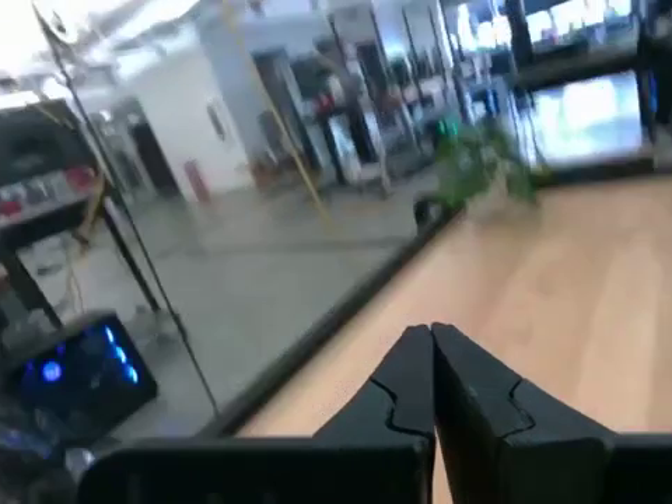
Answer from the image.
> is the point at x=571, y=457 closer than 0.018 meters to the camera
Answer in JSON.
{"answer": false}
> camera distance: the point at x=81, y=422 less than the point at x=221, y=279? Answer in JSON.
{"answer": true}
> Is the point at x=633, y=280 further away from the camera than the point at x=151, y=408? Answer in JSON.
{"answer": false}
